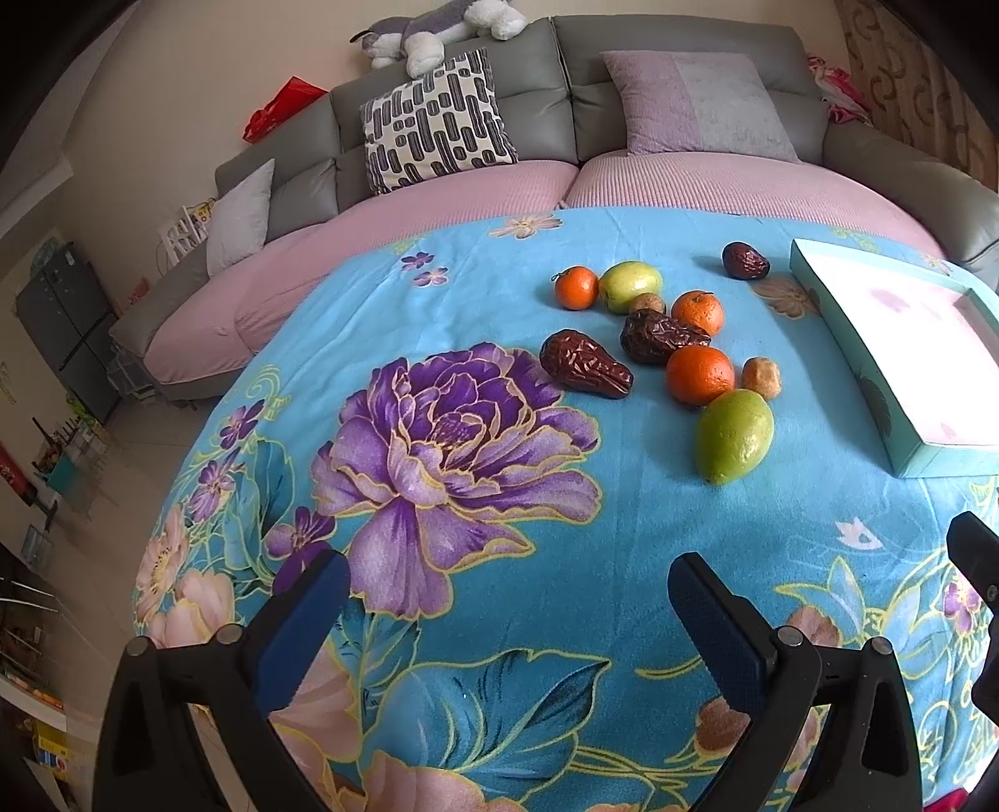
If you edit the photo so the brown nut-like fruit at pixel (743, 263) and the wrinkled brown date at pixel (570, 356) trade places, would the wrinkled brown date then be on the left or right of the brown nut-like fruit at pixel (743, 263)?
right
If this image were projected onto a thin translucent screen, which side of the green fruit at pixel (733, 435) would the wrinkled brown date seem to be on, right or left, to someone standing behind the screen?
right
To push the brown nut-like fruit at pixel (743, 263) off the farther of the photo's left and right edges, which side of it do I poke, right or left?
right
